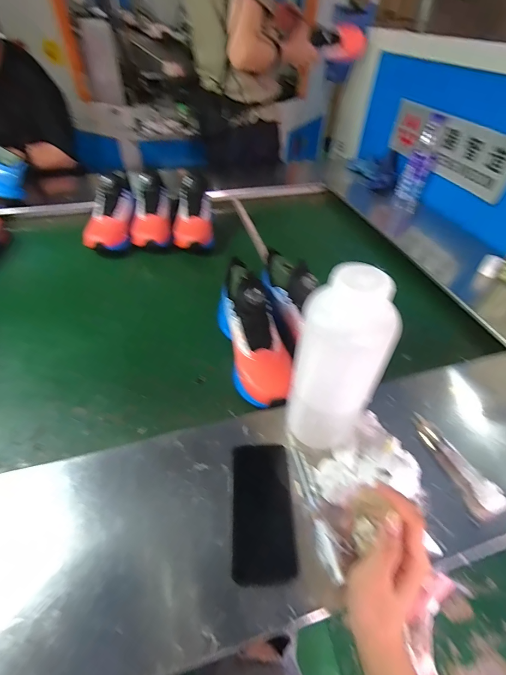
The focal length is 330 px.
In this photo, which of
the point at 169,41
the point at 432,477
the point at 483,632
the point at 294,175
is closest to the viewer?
the point at 432,477

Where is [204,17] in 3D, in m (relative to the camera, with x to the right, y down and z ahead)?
(-0.153, -1.013, 1.032)

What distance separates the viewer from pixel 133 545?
14.26 inches

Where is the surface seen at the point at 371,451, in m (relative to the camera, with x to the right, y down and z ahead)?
(0.152, 0.147, 0.421)

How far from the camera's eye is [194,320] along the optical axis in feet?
2.789

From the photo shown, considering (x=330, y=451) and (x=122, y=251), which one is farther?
(x=122, y=251)

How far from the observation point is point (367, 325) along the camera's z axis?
11.89 inches

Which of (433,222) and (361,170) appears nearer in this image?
(433,222)

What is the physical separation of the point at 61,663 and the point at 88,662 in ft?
0.081

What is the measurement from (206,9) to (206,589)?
4.744ft

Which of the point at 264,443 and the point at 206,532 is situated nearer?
the point at 206,532

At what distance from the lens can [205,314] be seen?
2.831 feet

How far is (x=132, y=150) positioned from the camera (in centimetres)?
158.0

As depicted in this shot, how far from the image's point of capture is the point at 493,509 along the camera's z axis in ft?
1.277

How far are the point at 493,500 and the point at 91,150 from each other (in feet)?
5.336

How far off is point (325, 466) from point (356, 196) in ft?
3.617

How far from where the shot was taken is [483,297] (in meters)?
0.773

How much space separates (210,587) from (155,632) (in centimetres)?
6.0

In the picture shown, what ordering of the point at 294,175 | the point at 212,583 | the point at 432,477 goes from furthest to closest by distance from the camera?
the point at 294,175, the point at 432,477, the point at 212,583

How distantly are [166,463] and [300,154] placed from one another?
1996 millimetres

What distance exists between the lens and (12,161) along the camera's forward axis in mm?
881

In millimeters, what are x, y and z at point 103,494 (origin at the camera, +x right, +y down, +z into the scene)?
(-182, 192, 399)

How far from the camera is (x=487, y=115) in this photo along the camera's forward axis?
0.891 meters
